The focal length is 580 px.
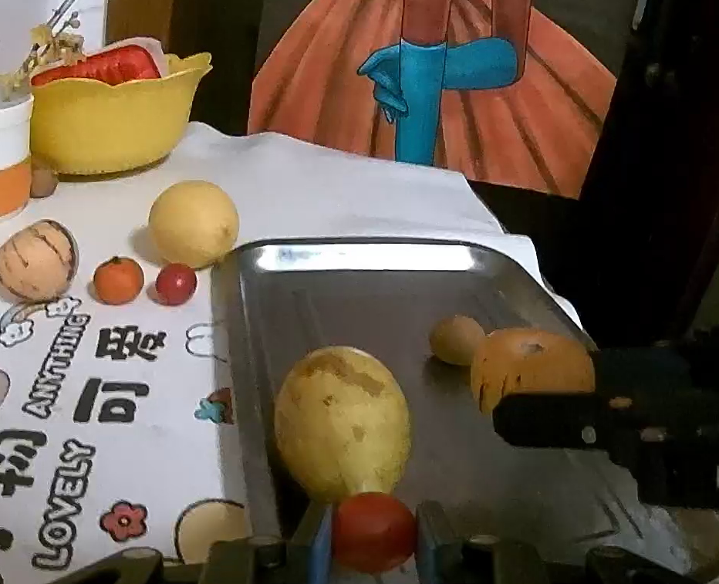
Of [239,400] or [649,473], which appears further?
[239,400]

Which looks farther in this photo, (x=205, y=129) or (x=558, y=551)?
(x=205, y=129)

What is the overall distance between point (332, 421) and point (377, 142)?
30.27 inches

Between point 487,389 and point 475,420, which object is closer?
point 487,389

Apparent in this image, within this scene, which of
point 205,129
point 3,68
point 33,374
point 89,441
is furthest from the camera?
point 205,129

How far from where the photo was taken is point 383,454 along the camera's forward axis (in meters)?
0.19

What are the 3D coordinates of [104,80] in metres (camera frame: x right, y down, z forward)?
(-0.224, -0.194, 0.449)

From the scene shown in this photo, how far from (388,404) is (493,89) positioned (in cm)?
79.8

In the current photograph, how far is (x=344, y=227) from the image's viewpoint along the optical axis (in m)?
0.45

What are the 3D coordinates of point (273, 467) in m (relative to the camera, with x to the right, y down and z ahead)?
(-0.033, 0.065, 0.206)

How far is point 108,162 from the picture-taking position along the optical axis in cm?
46.2

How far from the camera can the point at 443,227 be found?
0.49m

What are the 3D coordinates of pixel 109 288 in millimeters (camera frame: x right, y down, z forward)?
(-140, -5, 301)

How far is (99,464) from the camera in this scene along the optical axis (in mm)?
204

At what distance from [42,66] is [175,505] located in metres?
0.41

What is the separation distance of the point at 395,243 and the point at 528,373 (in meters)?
0.21

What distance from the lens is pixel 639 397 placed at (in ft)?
0.49

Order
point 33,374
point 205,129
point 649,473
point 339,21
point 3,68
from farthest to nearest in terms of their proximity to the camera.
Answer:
point 339,21
point 205,129
point 3,68
point 33,374
point 649,473

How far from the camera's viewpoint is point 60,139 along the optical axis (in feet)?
1.40

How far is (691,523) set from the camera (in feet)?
0.69

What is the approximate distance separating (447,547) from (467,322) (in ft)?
0.66

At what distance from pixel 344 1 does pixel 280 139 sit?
30.3 cm

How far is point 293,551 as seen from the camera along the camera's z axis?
104mm
